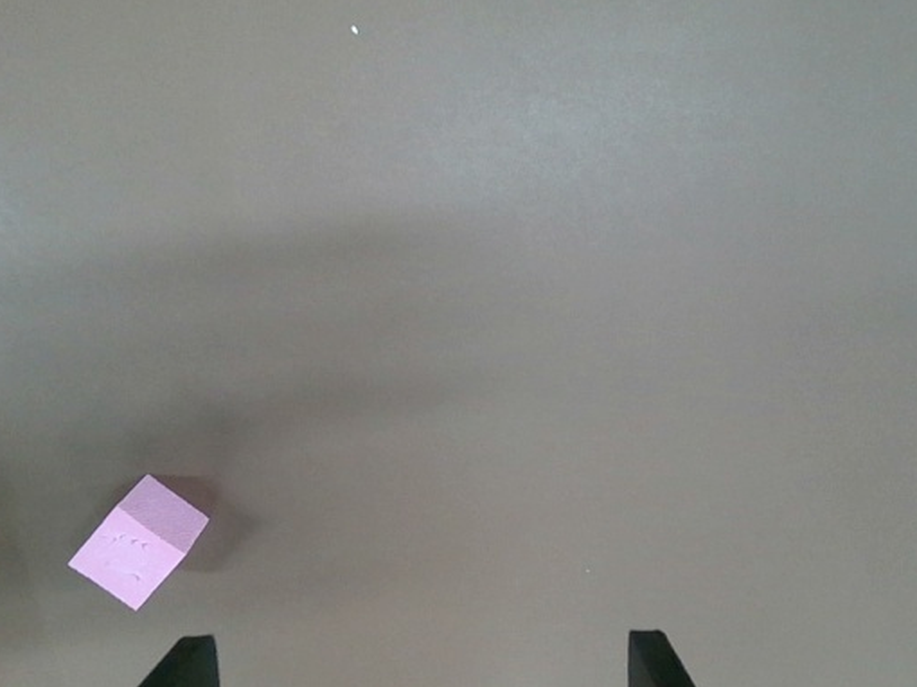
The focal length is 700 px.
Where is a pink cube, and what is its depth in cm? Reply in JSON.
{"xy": [151, 527], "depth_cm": 50.1}
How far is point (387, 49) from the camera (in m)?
0.472
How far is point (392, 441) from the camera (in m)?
0.551
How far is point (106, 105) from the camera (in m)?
0.472
